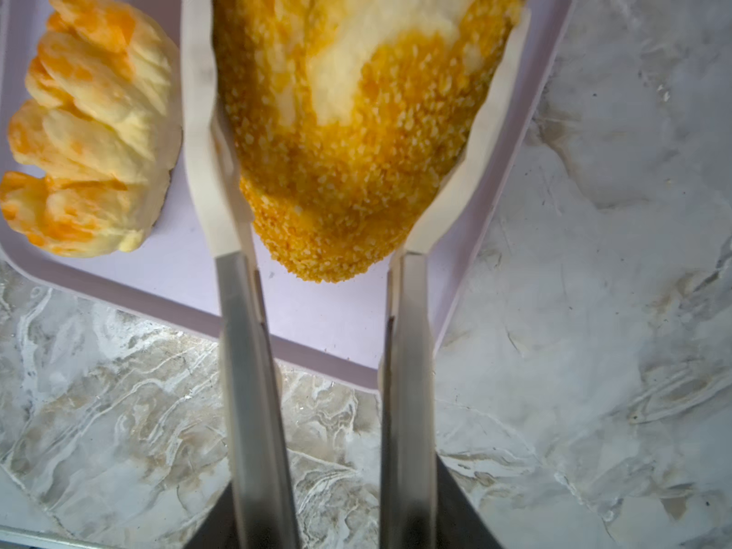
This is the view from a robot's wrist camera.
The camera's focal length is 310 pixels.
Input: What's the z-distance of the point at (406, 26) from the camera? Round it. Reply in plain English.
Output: From the look of it, the point at (406, 26) is 7 cm from the camera.
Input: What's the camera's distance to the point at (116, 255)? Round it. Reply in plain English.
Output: Looking through the camera, the point at (116, 255) is about 18 cm away.
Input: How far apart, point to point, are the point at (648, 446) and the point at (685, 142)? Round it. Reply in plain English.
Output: The 3D distance between the point at (648, 446) and the point at (685, 142) comes to 19 cm.
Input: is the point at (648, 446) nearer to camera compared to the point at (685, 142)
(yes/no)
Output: no
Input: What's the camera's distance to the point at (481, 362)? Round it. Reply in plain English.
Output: In this image, the depth of the point at (481, 362) is roughly 21 cm.
